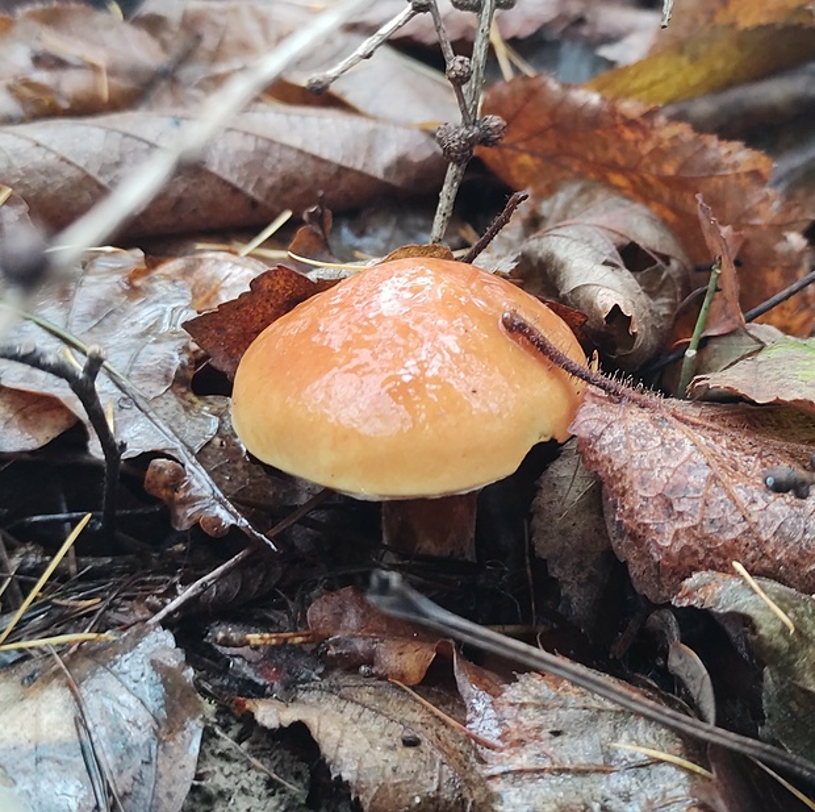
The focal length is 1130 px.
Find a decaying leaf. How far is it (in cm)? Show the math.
Pixel: (579, 753)
Edge pixels: (468, 721), (702, 787)
Apparent size = √((702 − 468)² + (787 − 721)²) = 243 px
Actual size ≈ 2.6 cm
Depth = focal length × actual size / apparent size = 1130 × 2.6 / 243 = 12.1 cm
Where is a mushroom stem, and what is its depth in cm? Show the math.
Pixel: (431, 527)
Edge pixels: (383, 527), (475, 527)
Apparent size = 475 − 383 = 92 px
Actual size ≈ 1.3 cm
Depth = focal length × actual size / apparent size = 1130 × 1.3 / 92 = 16.0 cm
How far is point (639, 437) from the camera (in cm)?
13.5
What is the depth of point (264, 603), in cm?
14.7
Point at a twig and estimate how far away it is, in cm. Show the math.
Pixel: (235, 559)
Edge pixels: (150, 621), (330, 491)
Apparent size = √((330 − 150)² + (621 − 491)²) = 222 px
Actual size ≈ 2.7 cm
Depth = focal length × actual size / apparent size = 1130 × 2.7 / 222 = 13.7 cm
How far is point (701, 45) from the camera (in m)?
0.230
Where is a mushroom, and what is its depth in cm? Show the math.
Pixel: (406, 394)
Edge pixels: (233, 402), (582, 386)
Apparent size = √((582 − 233)² + (402 − 386)²) = 349 px
Actual size ≈ 4.0 cm
Depth = focal length × actual size / apparent size = 1130 × 4.0 / 349 = 13.0 cm
